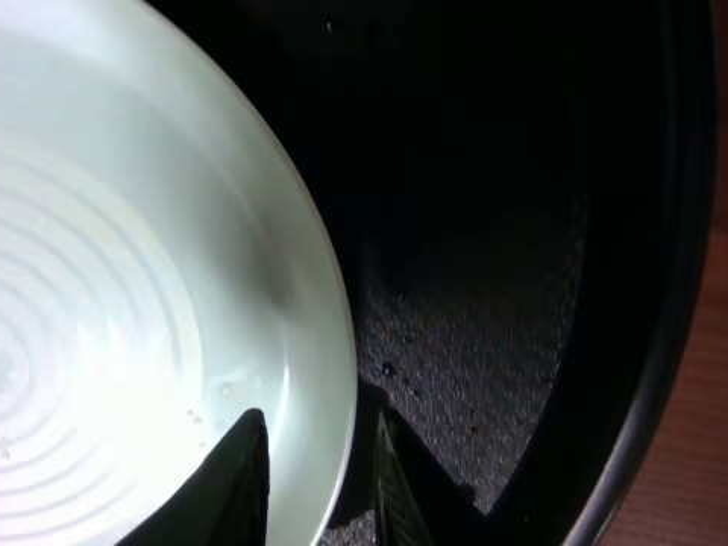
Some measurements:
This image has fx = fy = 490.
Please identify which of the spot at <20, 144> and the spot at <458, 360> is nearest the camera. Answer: the spot at <20, 144>
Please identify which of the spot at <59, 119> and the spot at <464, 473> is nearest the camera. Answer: the spot at <59, 119>
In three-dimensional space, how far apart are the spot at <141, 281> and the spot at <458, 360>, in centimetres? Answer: roughly 7.9 cm
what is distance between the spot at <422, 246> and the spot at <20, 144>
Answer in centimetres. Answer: roughly 9.2 cm
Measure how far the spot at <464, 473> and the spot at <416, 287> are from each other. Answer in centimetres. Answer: roughly 5.4 cm
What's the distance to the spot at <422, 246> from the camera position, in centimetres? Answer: roughly 11.8 cm
